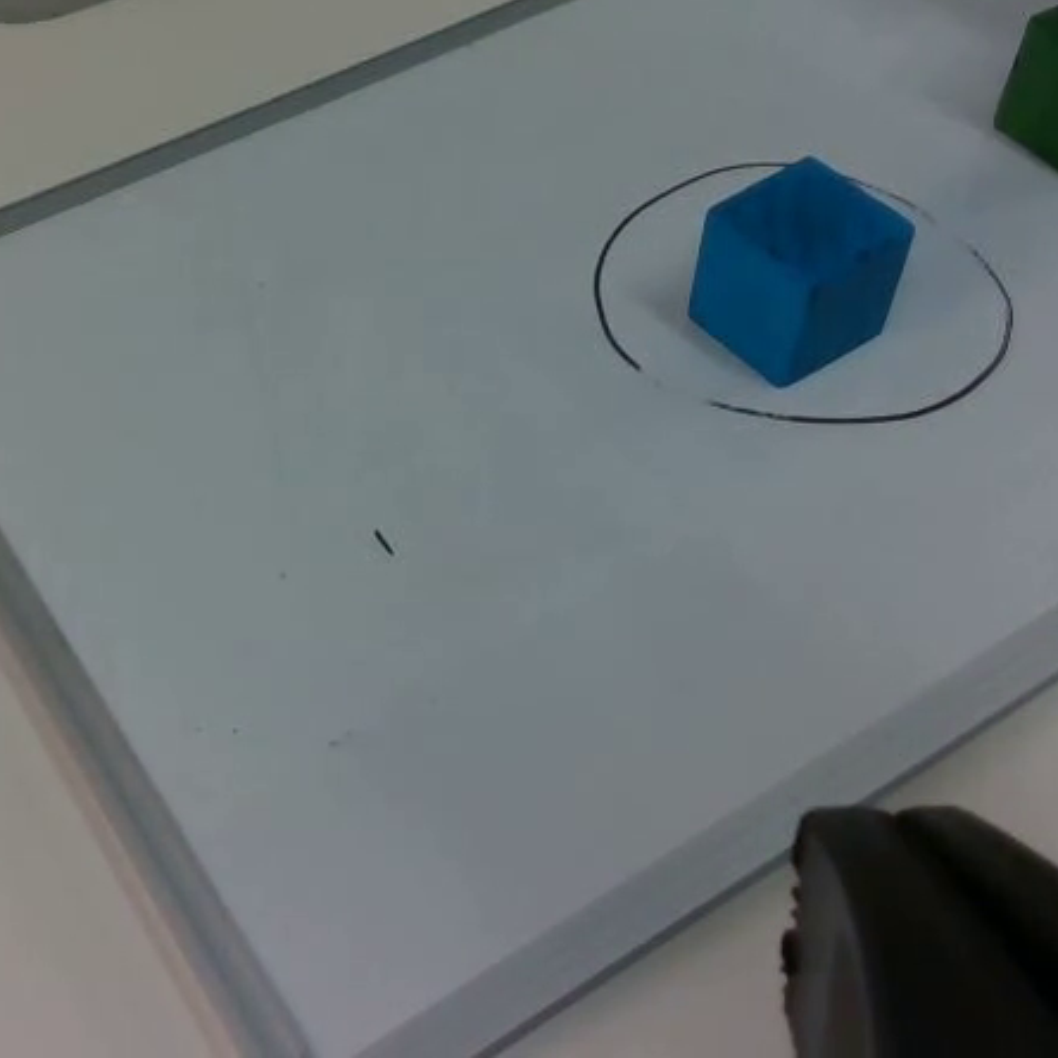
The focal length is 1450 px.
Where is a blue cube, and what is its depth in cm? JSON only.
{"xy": [800, 269], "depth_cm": 48.3}
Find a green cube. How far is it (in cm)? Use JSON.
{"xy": [1037, 79], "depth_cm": 57.7}
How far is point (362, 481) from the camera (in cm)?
50.5
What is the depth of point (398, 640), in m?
0.461
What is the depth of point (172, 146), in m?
0.637
